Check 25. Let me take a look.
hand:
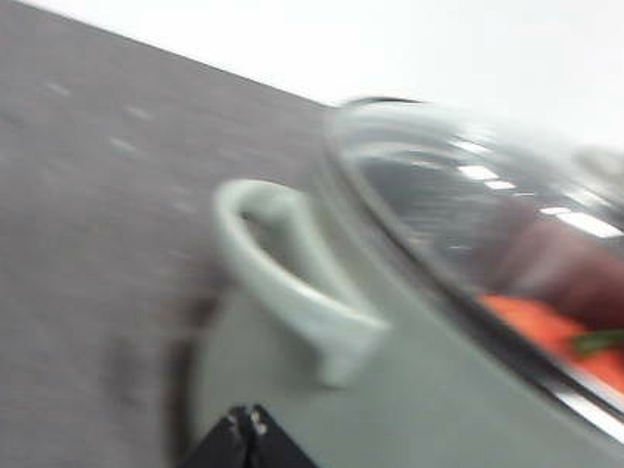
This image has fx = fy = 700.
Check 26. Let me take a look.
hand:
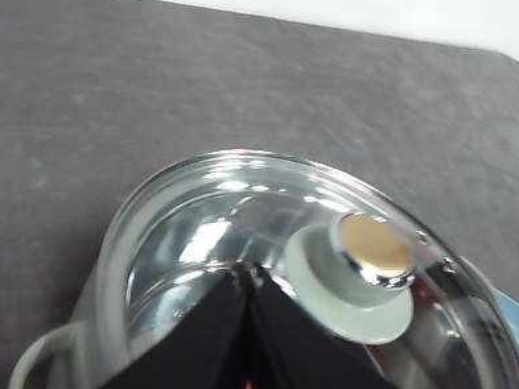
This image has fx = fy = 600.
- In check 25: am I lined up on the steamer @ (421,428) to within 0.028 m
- no
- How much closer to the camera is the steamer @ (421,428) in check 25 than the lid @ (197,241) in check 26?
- 0.180 m
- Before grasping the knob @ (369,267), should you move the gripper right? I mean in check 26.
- yes
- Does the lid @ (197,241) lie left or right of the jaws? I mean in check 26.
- left
